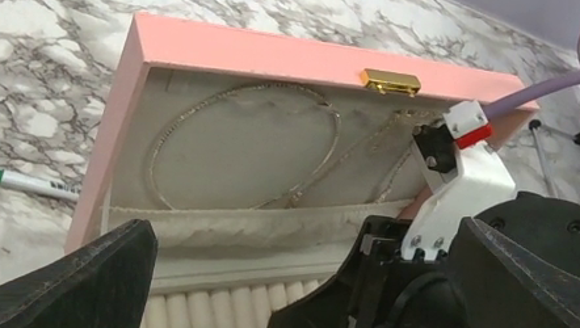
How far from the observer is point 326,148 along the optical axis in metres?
0.319

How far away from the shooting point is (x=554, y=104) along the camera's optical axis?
32.18 inches

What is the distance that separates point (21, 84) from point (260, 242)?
23.1cm

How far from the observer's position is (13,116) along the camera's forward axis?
1.411 ft

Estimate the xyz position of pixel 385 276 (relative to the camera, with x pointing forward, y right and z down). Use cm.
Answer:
(26.8, 4.6, 5.3)

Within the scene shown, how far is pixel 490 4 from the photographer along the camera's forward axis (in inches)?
33.13

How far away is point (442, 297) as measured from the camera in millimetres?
263

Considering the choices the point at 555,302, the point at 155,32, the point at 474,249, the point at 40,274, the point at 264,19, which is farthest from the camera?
the point at 264,19

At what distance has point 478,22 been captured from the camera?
823mm

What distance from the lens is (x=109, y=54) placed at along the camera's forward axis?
19.43 inches

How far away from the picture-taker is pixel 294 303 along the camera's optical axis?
0.352m

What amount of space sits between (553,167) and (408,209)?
43.3 cm

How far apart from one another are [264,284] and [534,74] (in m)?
0.634

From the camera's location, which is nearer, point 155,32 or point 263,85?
point 155,32

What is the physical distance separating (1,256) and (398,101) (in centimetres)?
27.5

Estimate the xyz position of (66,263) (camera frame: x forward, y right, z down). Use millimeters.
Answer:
(113, -43, 19)

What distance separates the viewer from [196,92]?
251mm

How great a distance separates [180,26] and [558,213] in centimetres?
15.6

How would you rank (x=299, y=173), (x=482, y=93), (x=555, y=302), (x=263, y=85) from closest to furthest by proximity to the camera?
1. (x=555, y=302)
2. (x=263, y=85)
3. (x=482, y=93)
4. (x=299, y=173)

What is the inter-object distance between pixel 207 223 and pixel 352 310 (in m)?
0.096

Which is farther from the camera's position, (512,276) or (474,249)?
(474,249)

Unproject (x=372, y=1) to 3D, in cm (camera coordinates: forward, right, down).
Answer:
(71.6, 10.5, -20.6)

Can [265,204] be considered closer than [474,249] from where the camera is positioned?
No
